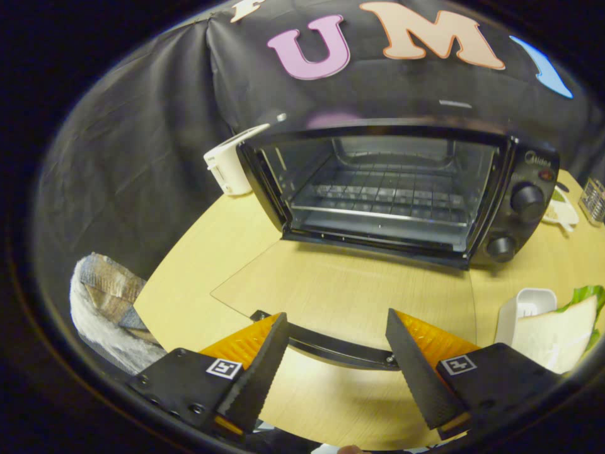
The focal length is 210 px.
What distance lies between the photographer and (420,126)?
0.127 m

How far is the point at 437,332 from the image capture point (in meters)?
0.087

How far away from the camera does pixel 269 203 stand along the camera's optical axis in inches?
11.23

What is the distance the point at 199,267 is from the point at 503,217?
0.498 m

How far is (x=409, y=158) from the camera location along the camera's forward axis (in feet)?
1.137

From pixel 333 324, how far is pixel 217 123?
0.947m

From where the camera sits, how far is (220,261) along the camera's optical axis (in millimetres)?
381

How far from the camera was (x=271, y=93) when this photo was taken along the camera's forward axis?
2.034ft

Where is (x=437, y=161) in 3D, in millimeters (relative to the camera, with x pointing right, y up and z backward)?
(249, 149, -316)

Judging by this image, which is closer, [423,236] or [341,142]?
[423,236]

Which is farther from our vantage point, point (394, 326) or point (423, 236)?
point (423, 236)

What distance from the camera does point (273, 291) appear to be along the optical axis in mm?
289

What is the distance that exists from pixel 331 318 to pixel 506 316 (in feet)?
0.729

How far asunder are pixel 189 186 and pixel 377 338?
2.750 feet

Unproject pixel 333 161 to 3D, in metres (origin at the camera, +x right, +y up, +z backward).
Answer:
(0.060, 0.158, -0.408)

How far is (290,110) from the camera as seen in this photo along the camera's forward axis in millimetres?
659

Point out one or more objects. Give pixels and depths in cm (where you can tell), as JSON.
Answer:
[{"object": "sandwich", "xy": [557, 337]}, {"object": "toaster oven", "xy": [387, 189]}, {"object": "door handle", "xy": [330, 345], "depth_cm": 16.6}, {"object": "table", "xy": [198, 265], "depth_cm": 39.9}]

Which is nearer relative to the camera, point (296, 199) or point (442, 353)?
point (442, 353)
